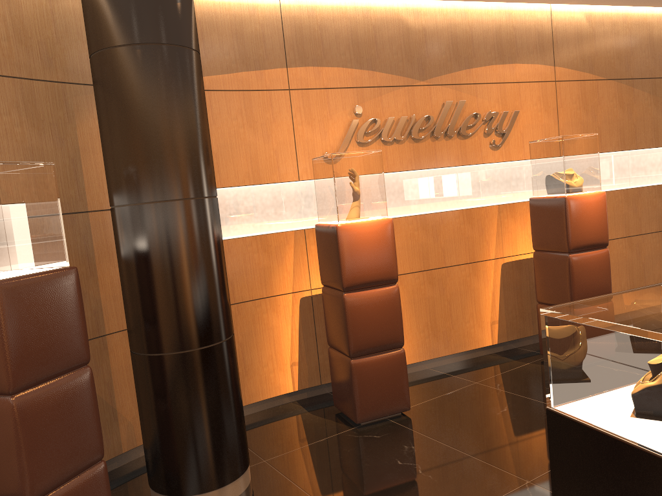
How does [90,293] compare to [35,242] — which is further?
[90,293]

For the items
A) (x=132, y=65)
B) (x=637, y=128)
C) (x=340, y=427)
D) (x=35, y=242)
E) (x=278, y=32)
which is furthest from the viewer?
(x=637, y=128)

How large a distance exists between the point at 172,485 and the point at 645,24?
20.8ft

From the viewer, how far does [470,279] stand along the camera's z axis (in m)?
5.43

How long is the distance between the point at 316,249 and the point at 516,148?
227 centimetres

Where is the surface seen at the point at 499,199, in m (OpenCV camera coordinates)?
(1.62, -0.46, 5.52)

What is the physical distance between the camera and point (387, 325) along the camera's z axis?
420 centimetres

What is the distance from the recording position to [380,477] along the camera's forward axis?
344 centimetres

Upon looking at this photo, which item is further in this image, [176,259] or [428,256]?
[428,256]

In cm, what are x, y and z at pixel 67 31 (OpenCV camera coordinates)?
(-169, -139, 369)

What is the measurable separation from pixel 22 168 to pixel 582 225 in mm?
4181

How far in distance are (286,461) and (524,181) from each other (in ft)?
11.6

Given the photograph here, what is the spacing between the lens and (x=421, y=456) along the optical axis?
12.0 ft

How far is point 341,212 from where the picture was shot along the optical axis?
13.4ft

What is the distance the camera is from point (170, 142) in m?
3.10

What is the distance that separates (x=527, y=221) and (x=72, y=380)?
14.5ft

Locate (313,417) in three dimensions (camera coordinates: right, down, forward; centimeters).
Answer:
(-14, 133, 448)

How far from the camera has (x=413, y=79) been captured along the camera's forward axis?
510 centimetres

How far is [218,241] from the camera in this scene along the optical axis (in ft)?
11.0

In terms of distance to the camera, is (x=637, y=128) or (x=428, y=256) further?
(x=637, y=128)

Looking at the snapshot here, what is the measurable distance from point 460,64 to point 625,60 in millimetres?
2057

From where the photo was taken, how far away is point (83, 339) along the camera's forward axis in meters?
2.76

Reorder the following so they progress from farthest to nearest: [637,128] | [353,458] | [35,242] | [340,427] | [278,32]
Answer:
[637,128] > [278,32] > [340,427] > [353,458] > [35,242]
